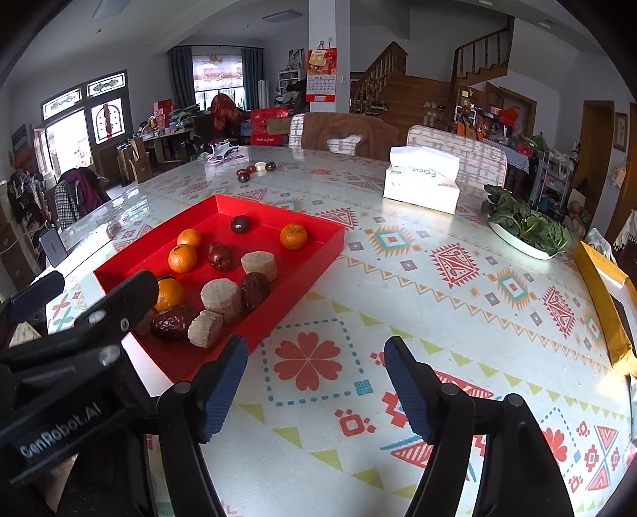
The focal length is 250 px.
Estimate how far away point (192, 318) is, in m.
0.183
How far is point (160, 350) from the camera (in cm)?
18.1
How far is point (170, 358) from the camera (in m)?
0.175
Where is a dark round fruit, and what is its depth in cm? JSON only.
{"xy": [219, 255], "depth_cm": 24.9}
